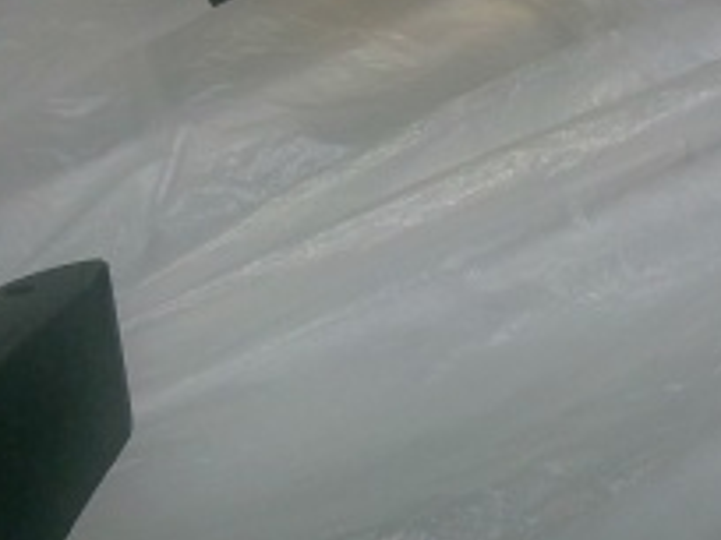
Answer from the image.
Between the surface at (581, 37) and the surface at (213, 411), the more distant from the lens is the surface at (581, 37).
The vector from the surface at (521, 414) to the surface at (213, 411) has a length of 0.06 m.
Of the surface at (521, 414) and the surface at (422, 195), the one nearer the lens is the surface at (521, 414).
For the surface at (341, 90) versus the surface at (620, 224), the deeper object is the surface at (341, 90).
